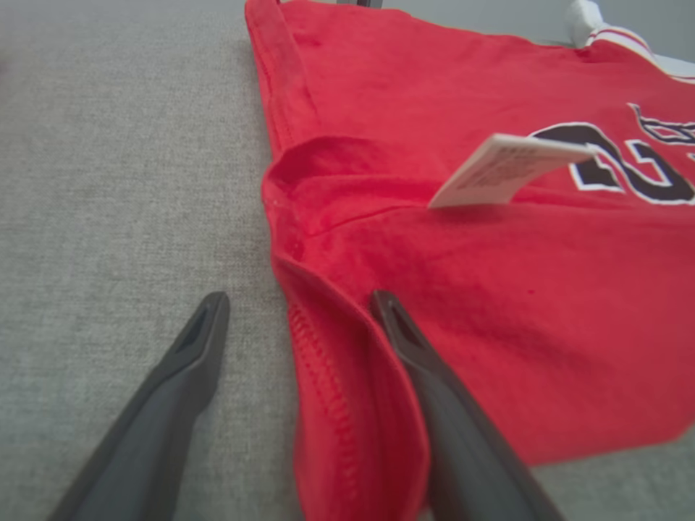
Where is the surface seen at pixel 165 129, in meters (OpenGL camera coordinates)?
(-0.074, 0.054, -0.138)

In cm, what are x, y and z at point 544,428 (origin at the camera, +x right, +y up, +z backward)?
(4.9, -4.2, -9.6)

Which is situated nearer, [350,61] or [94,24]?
[350,61]

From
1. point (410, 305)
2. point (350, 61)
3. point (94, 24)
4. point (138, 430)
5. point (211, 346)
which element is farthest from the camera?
point (94, 24)

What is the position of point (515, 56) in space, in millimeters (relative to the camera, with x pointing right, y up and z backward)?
(103, 126, -229)

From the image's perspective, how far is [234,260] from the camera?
0.108 metres

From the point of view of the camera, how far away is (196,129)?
0.463 feet

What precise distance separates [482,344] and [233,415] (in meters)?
0.069

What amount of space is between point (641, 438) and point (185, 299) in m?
0.128

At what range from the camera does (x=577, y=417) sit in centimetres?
10.0

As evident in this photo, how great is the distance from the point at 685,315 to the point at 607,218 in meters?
0.038

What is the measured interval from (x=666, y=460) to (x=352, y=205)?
112 mm

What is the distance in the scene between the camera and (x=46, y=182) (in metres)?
0.112

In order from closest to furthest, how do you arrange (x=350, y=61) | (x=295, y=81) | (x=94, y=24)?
(x=295, y=81)
(x=350, y=61)
(x=94, y=24)

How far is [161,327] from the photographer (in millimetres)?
93

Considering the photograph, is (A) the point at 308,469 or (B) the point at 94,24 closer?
(A) the point at 308,469

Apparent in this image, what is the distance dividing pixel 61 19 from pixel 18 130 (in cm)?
13.7

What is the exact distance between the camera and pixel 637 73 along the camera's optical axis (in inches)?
9.67

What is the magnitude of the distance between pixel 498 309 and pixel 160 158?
126 millimetres

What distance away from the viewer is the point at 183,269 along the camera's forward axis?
10.3cm

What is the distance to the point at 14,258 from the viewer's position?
0.310ft

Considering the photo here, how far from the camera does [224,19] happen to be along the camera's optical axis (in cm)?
22.8

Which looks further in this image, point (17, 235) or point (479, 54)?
point (479, 54)
